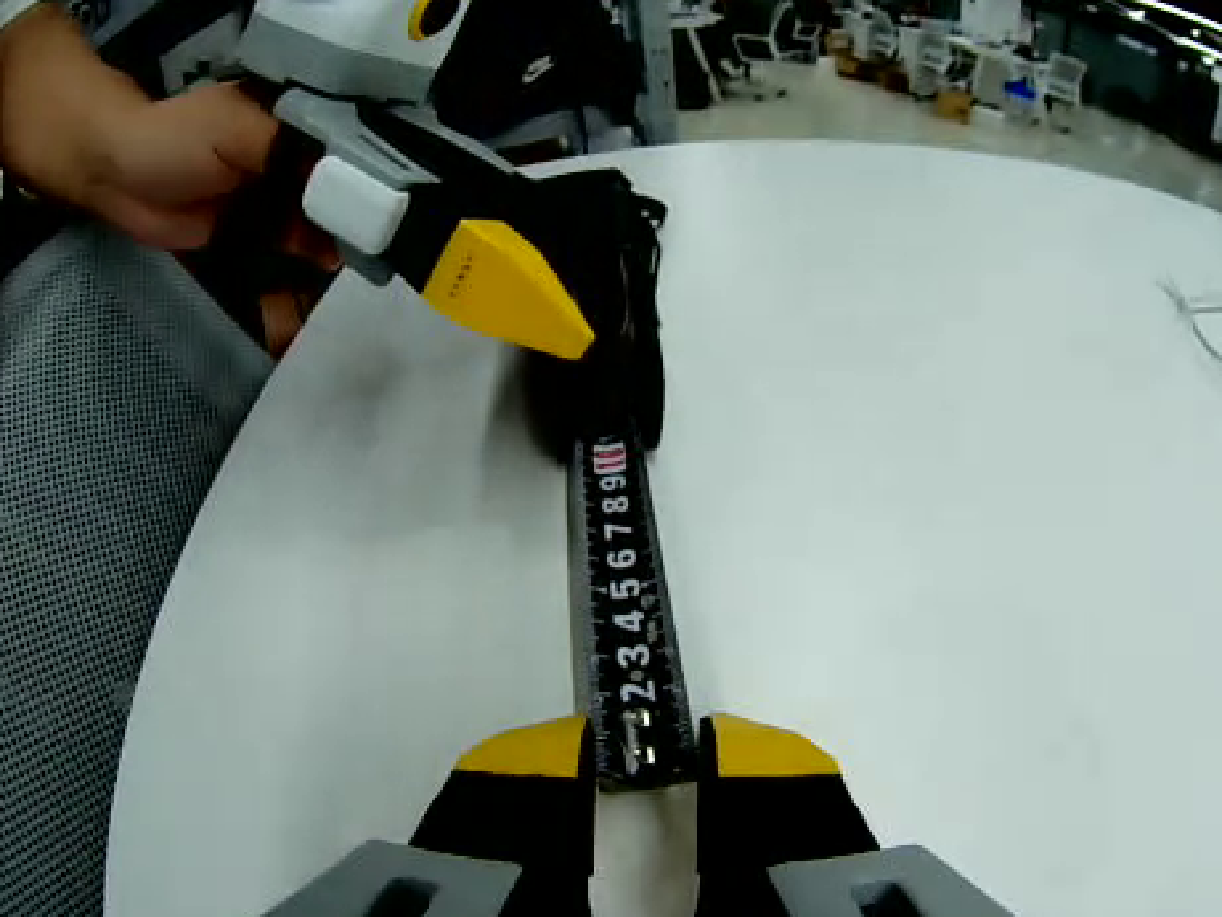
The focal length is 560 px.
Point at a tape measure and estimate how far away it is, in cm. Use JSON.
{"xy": [632, 698], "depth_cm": 11.4}
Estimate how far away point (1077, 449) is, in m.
0.180
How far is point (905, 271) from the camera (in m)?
0.276
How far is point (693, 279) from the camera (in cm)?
27.3
